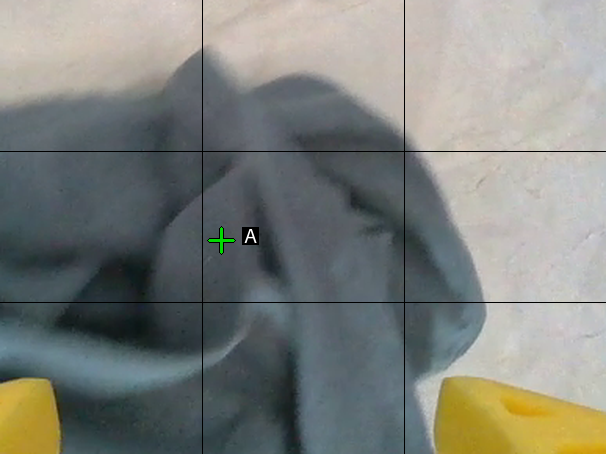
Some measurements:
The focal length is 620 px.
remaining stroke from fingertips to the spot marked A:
3.5 inches
